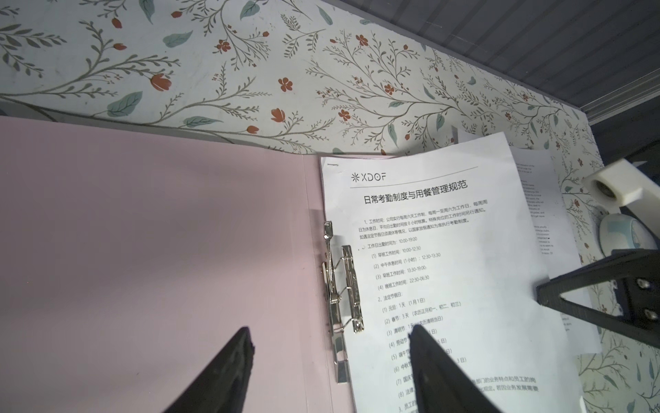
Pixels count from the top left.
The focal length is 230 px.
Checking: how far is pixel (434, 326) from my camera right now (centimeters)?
Pixel (434, 326) sits about 24.1 centimeters away.

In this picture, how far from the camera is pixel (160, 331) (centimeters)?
Around 16.5 centimeters.

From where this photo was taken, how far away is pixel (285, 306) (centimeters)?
I'd say 19.9 centimeters.

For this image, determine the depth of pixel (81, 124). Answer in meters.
Estimated at 0.180 meters.

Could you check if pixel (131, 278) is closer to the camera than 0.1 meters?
Nope.

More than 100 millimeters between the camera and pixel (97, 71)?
Yep.

